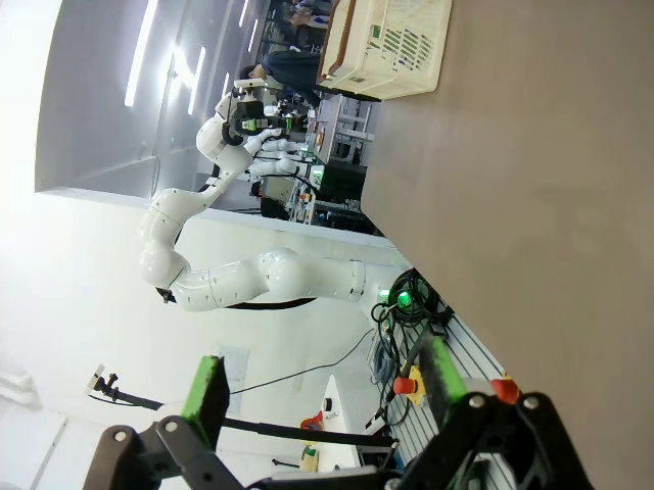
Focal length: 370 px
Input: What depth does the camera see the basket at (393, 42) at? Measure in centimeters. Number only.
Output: 62.2
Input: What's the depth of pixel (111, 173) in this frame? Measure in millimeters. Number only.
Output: 2605
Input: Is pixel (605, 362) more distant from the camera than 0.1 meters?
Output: Yes.
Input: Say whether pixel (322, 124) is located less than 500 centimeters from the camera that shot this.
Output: Yes.
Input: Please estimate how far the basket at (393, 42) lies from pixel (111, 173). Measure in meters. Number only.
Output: 2.740
